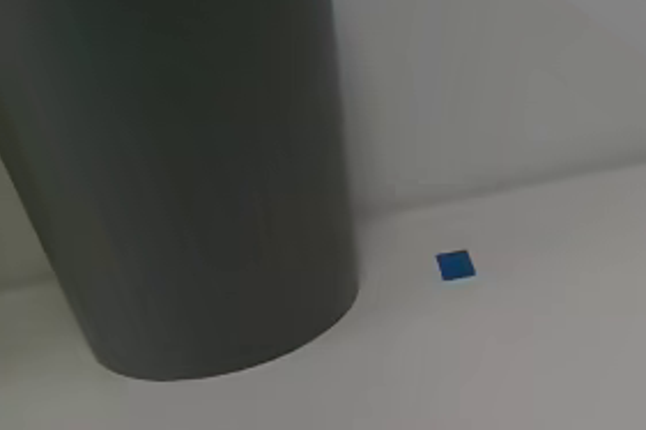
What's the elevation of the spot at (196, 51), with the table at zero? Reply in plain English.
Measured up from the table, the spot at (196, 51) is at 16 cm.
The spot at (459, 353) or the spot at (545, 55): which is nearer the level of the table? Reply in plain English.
Of the spot at (459, 353) and the spot at (545, 55), the spot at (459, 353) is lower.
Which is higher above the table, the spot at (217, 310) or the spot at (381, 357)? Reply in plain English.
The one that's higher is the spot at (217, 310).
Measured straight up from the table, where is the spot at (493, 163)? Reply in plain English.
The spot at (493, 163) is 2 cm above the table.
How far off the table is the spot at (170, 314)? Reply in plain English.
Measured up from the table, the spot at (170, 314) is at 4 cm.
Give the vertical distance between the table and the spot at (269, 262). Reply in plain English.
Relative to the table, the height of the spot at (269, 262) is 5 cm.
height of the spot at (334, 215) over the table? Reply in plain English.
Relative to the table, the height of the spot at (334, 215) is 6 cm.
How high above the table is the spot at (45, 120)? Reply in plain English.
The spot at (45, 120) is 14 cm above the table.
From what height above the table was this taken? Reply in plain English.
The lens's height over the table is 22 cm.
